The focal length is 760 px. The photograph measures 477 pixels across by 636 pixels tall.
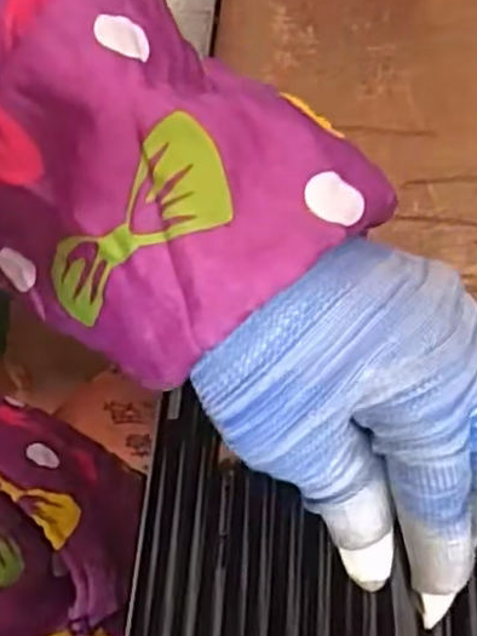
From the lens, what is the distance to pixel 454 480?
0.19 m

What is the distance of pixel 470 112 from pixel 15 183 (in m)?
0.24

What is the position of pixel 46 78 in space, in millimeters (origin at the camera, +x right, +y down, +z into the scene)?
(-49, -62, 195)

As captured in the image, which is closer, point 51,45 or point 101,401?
point 51,45

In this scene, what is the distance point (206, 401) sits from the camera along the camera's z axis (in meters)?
0.20

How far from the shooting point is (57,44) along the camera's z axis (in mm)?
195

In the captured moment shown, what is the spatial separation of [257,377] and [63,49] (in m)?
0.10

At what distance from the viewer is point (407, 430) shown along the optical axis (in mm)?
184

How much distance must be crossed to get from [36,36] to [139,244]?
6.3cm

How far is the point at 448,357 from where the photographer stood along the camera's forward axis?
0.18 metres

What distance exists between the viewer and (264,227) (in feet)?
0.61

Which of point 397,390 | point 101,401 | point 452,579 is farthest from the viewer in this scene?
point 101,401

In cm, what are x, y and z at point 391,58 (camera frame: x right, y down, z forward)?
(8.0, -13.6, 38.1)

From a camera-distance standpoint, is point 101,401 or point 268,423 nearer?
point 268,423

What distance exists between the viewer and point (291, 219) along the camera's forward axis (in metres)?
0.19

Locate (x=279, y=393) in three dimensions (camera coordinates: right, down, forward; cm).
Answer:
(1.0, 1.8, 18.9)

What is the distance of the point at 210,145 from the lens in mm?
188

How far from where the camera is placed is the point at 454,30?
387 mm

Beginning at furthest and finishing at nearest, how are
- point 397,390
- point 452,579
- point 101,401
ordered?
1. point 101,401
2. point 452,579
3. point 397,390

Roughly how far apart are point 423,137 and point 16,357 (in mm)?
357

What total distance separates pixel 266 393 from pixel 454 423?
47mm

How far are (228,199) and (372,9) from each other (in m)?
0.26
